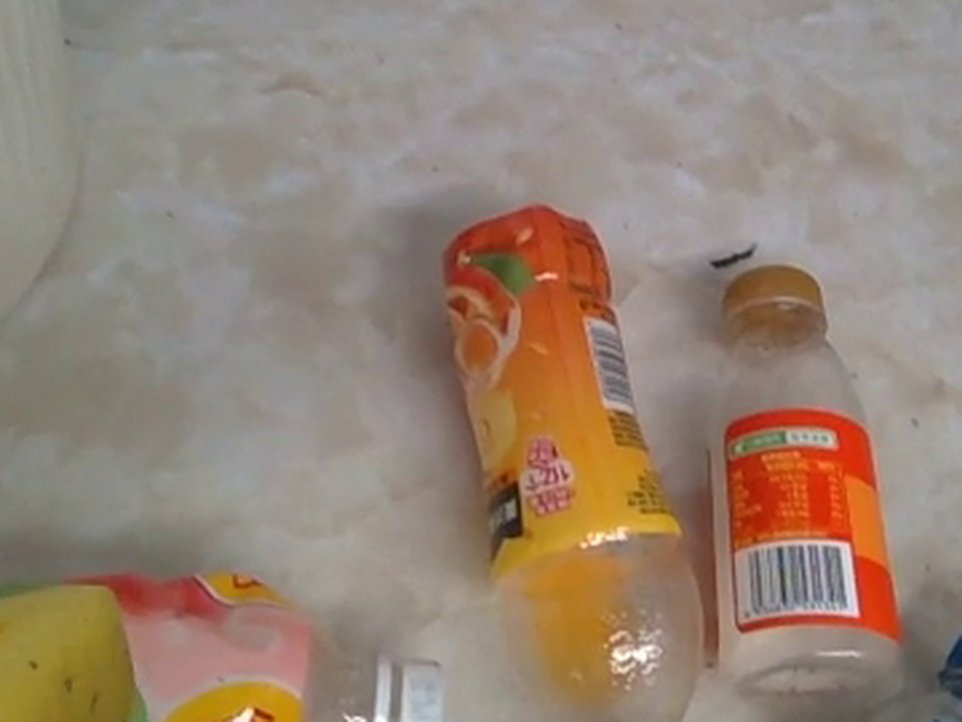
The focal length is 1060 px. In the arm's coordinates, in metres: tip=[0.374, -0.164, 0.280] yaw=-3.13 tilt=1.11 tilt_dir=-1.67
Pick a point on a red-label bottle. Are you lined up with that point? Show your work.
Red-label bottle: pixel (792, 506)
Spot straight below the gripper: below the picture
Offset right in the picture ≈ 0.123 m
Offset up in the picture ≈ 0.113 m
Picture right, in the arm's axes = (cos(yaw), sin(yaw)) = (cos(-3.13), sin(-3.13)) = (-1.000, -0.012)
Picture up, in the arm's axes = (-sin(yaw), cos(yaw)) = (0.012, -1.000)
Move = offset right * picture right + offset up * picture up = 0.123 * (-1.000, -0.012) + 0.113 * (0.012, -1.000) = (-0.122, -0.114) m
New position = tip + move = (0.374, -0.164) + (-0.122, -0.114) = (0.252, -0.278) m
Length of the move = sqrt((-0.122)^2 + (-0.114)^2) = 0.167 m
Lined up (within 0.02 m)? 0.167 >= 0.02, so no
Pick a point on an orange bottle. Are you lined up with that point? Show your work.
Orange bottle: pixel (557, 469)
Spot straight below the gripper: below the picture
Offset right in the picture ≈ 0.045 m
Offset up in the picture ≈ 0.116 m
Picture right, in the arm's axes = (cos(yaw), sin(yaw)) = (cos(-3.13), sin(-3.13)) = (-1.000, -0.012)
Picture up, in the arm's axes = (-sin(yaw), cos(yaw)) = (0.012, -1.000)
Move = offset right * picture right + offset up * picture up = 0.045 * (-1.000, -0.012) + 0.116 * (0.012, -1.000) = (-0.044, -0.117) m
New position = tip + move = (0.374, -0.164) + (-0.044, -0.117) = (0.330, -0.281) m
Length of the move = sqrt((-0.044)^2 + (-0.117)^2) = 0.125 m
Lined up (within 0.02 m)? 0.125 >= 0.02, so no
